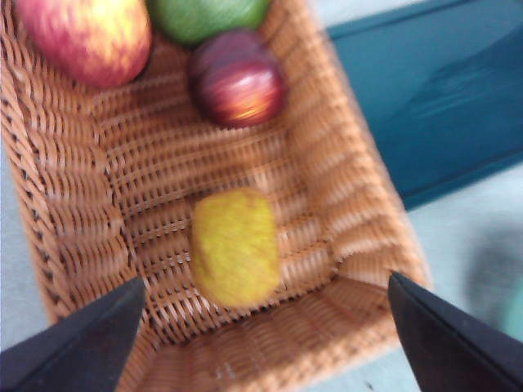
If the image is cropped to the columns between its right edge and the green fruit at (205, 15)'s center, is the streaked apple at (81, 37)'s center inside the crop?

No

Which way, left or right in the camera view, would the streaked apple at (81, 37) need to slide to close the horizontal gap with the dark red fruit at (237, 86)?

Right

If the gripper moved right, as seen from its wrist camera, would that carry it toward the green fruit at (205, 15)?

No

Scanning the photo from top to bottom, which of the yellow-brown fruit at (235, 247) or the green fruit at (205, 15) would you reach last?

The yellow-brown fruit

